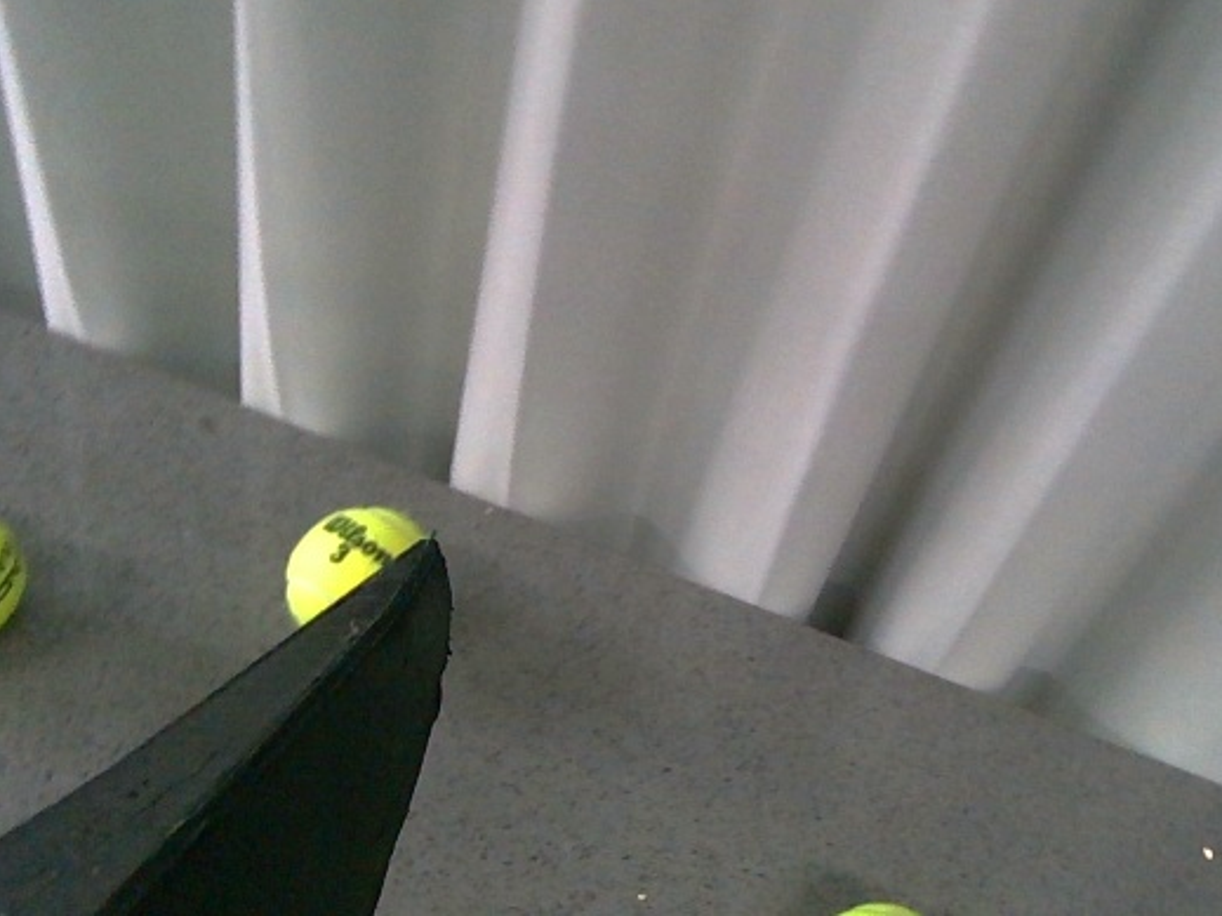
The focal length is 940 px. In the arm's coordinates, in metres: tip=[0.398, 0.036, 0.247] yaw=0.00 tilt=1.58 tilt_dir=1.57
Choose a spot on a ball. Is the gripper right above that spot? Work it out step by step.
Ball: pixel (356, 540)
Going straight down, the gripper lands: below the picture
Offset right in the picture: about -0.137 m
Offset up in the picture: about 0.288 m
Picture right, in the arm's axes = (cos(yaw), sin(yaw)) = (cos(0.00), sin(0.00)) = (1.000, 0.000)
Picture up, in the arm's axes = (-sin(yaw), cos(yaw)) = (0.000, 1.000)
Move = offset right * picture right + offset up * picture up = -0.137 * (1.000, 0.000) + 0.288 * (0.000, 1.000) = (-0.137, 0.288) m
Goal = tip + move = (0.398, 0.036) + (-0.137, 0.288) = (0.261, 0.324) m
Length of the move = sqrt((-0.137)^2 + 0.288^2) = 0.319 m
Lined up (within 0.02 m)? 0.319 >= 0.02, so no
